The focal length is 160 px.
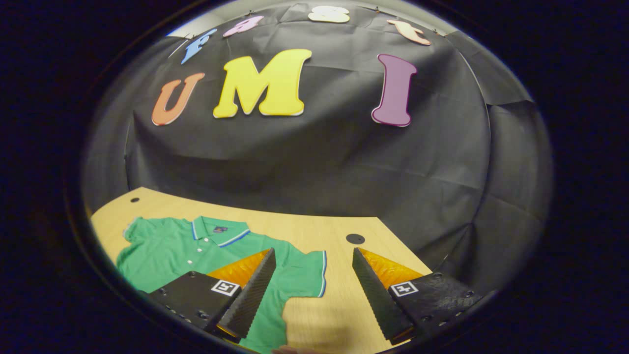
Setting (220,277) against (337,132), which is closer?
(220,277)

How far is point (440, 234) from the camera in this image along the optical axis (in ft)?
1.43

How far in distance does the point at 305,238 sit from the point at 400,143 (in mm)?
430

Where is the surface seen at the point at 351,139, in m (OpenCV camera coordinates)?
(0.106, -0.142, 0.449)

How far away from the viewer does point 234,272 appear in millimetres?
88

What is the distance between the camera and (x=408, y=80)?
346 mm

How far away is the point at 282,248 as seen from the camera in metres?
0.32

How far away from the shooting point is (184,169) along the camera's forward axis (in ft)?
1.55

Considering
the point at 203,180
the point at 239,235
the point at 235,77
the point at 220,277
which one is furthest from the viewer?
the point at 203,180

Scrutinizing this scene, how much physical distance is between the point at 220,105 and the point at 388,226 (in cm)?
80.0

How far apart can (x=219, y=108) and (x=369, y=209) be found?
687 mm

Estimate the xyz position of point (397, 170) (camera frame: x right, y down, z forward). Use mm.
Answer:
(271, -40, 472)

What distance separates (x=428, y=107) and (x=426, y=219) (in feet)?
1.51

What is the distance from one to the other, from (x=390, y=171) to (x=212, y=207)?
0.64m

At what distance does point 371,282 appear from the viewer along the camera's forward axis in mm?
83

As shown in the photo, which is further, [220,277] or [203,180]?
[203,180]

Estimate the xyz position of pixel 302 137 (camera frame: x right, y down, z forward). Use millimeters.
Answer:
(-39, -148, 449)

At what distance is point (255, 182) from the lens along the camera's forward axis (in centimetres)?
50.9

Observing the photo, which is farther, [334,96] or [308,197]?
[308,197]

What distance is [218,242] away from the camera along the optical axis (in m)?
0.29

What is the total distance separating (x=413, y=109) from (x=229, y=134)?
62.0 centimetres

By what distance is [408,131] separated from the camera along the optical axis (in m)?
0.42

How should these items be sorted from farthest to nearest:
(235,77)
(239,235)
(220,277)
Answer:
(235,77), (239,235), (220,277)
